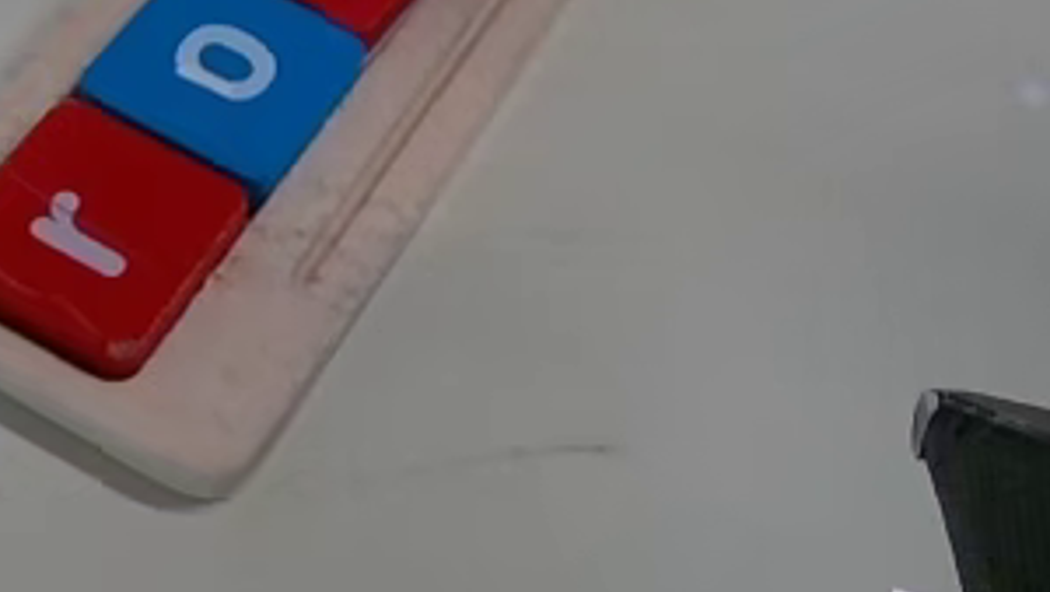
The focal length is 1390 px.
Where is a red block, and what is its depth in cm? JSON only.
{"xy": [96, 229], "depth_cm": 17.7}
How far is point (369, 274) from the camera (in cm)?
18.4
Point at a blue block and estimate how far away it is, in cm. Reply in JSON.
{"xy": [236, 71], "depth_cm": 19.2}
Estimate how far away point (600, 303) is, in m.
0.19
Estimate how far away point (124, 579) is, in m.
0.16
